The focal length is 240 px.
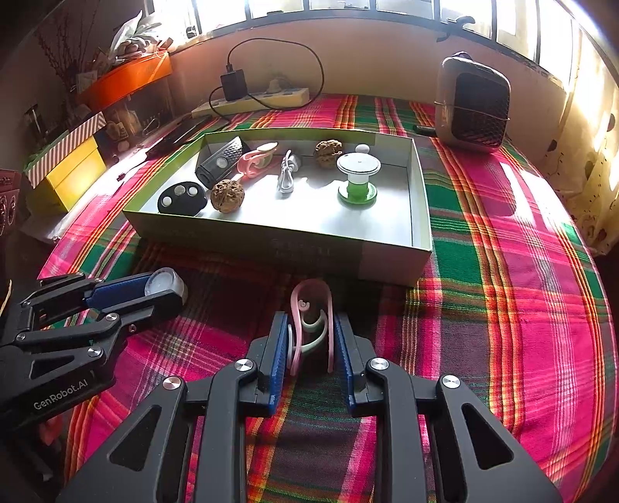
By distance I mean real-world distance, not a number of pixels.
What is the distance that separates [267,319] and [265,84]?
0.559 meters

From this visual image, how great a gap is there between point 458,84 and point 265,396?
0.345 meters

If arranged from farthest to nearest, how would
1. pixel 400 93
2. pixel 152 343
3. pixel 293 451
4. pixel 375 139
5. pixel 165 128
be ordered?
pixel 165 128
pixel 400 93
pixel 375 139
pixel 152 343
pixel 293 451

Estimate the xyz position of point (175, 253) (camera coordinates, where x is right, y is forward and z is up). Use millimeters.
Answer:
(-108, 173, 5)

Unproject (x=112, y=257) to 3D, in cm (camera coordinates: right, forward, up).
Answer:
(-19.7, 18.2, 0.2)

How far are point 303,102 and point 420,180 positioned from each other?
344 mm

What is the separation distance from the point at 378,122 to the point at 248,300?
1.069 ft

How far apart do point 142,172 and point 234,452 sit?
392 millimetres

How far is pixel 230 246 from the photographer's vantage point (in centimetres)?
15.4

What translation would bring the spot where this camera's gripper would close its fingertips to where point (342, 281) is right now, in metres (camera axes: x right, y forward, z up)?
(0.020, 0.016, 0.023)

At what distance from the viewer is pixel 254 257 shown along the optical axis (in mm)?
158

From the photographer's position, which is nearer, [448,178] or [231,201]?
[231,201]

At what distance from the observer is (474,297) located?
0.421 feet

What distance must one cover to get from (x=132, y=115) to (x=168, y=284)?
54.1 centimetres

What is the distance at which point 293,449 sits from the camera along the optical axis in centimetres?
8.9

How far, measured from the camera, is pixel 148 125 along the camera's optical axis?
431 mm

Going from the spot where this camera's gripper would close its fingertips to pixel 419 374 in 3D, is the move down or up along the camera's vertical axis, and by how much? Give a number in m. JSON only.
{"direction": "down", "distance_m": 0.024}

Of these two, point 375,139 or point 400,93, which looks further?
point 400,93

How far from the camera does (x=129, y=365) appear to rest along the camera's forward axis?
0.116m

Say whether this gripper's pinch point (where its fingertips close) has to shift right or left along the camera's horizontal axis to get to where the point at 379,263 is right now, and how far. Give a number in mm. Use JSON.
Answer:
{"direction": "right", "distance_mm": 39}

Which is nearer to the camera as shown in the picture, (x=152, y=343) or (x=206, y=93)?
(x=152, y=343)

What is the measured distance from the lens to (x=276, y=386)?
7.5 cm

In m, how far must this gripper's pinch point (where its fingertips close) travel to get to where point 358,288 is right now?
0.037

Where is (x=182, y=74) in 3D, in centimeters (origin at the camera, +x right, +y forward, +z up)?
(-33.9, 43.2, 50.2)

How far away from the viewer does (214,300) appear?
0.145 m

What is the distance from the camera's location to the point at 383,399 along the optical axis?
6.3cm

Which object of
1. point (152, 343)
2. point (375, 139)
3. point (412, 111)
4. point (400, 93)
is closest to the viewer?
point (152, 343)
